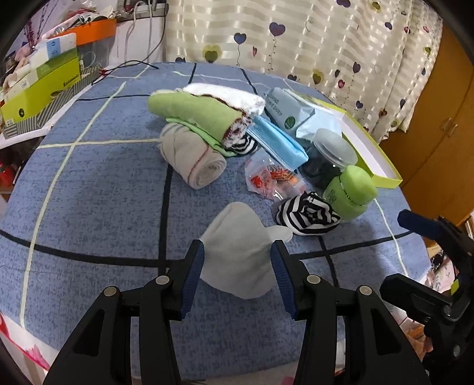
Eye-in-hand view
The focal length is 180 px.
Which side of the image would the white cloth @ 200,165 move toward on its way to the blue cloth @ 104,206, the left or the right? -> left
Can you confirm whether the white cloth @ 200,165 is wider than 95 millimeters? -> nope
